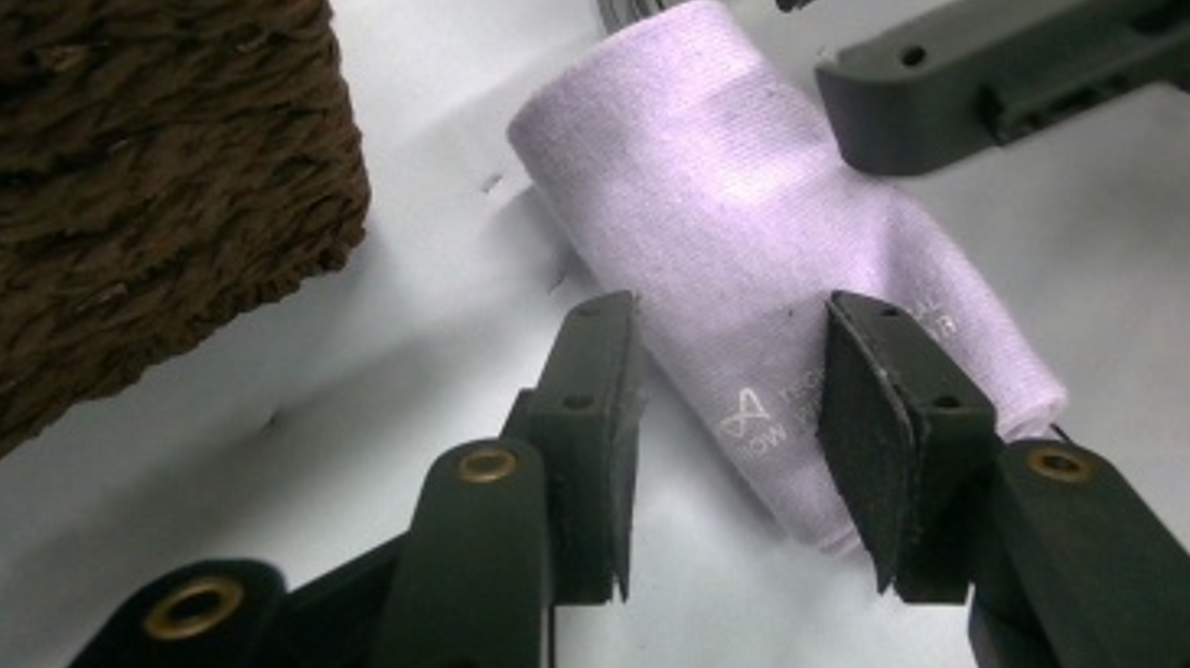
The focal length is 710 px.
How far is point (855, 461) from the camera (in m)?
0.08
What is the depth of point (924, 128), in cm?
9.7
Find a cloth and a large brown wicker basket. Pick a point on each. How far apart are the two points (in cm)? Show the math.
Cloth: at (718, 216), depth: about 9.8 cm
Large brown wicker basket: at (174, 180), depth: about 7.9 cm
Difference in the image plane: about 6.3 cm
Depth difference = 9.8 - 7.9 = 1.9 cm
Distance = sqrt(difference in the image plane^2 + depth difference^2) = sqrt(6.3^2 + 1.9^2) = 6.6 cm
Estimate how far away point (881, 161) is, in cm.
10.4
